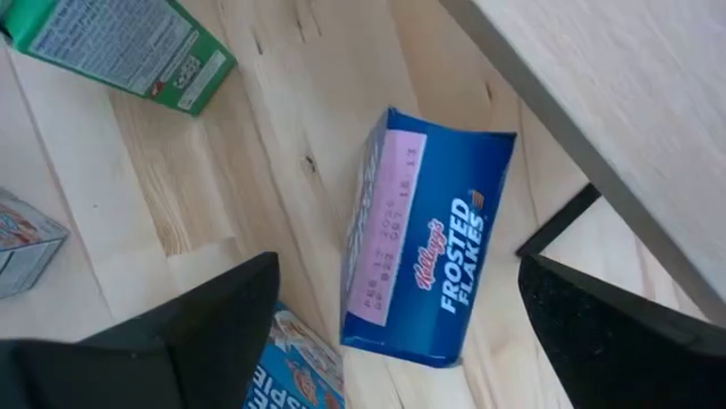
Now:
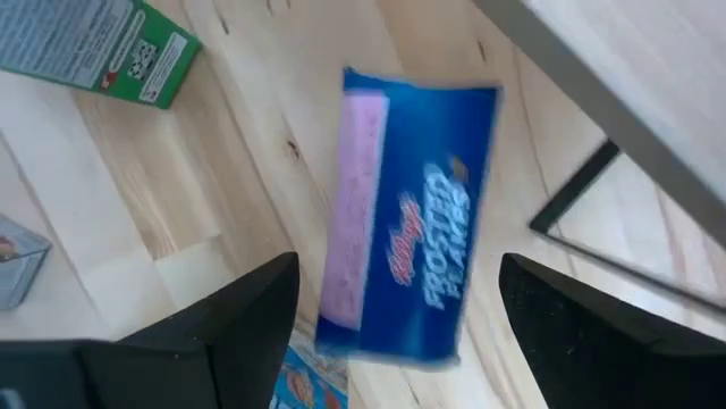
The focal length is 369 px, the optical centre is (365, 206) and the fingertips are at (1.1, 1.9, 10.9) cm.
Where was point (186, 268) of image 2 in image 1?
[196, 266]
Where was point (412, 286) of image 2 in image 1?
[431, 290]
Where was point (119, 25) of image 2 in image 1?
[177, 43]
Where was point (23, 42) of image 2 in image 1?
[103, 54]
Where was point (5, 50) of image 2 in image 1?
[88, 60]
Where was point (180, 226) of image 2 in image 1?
[196, 226]
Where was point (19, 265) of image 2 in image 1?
[39, 250]
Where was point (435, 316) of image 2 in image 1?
[446, 318]
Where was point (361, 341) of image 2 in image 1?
[384, 336]
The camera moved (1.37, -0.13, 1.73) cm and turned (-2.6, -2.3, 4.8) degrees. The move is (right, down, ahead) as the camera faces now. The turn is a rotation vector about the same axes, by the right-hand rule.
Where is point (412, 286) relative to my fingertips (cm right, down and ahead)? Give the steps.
Same point in image 1: (431, 290)
Lens distortion: small
Corrected for the turn = (431, 290) rotated by (2.6, 2.3, -4.8) degrees = (452, 267)
Parallax in x = 452 - 412 = 40 px
Pixels from centre = 452 - 365 = 87 px
Depth = (focal length * move right - pixels from centre * move ahead) / parallax = (369 * 1.37 - 87 * 1.73) / 40 = (505.53 - 150.51) / 40 = 355.02 / 40 = 8.9 cm
Right of the camera = (x - centre x) * depth / focal length = (412 - 365) * 8.9 / 369 = 1.1 cm
Down from the camera = (y - centre y) * depth / focal length = (286 - 206) * 8.9 / 369 = 1.9 cm
From the fingertips = (right, down, depth) - fingertips = (1.1, 1.9, 8.9) - (1.1, 1.9, 10.9) = (0.0, 0.0, -2.0) cm
Would the fingertips close on that exact spot? yes
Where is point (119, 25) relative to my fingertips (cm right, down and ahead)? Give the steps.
Same point in image 1: (177, 43)
Lens distortion: small
Corrected for the turn = (177, 43) rotated by (2.6, 2.3, -4.8) degrees = (178, 42)
Parallax in x = 178 - 119 = 59 px
Pixels from centre = 178 - 365 = -187 px
Depth = (focal length * move right - pixels from centre * move ahead) / parallax = (369 * 1.37 - (-187) * 1.73) / 59 = (505.53 - (-323.51)) / 59 = 829.04 / 59 = 14.1 cm
Right of the camera = (x - centre x) * depth / focal length = (119 - 365) * 14.1 / 369 = -9.4 cm
Down from the camera = (y - centre y) * depth / focal length = (25 - 206) * 14.1 / 369 = -6.9 cm
From the fingertips = (right, down, depth) - fingertips = (-9.4, -6.9, 14.1) - (1.1, 1.9, 10.9) = (-10.5, -8.8, 3.2) cm
Would the fingertips close on that exact spot? no
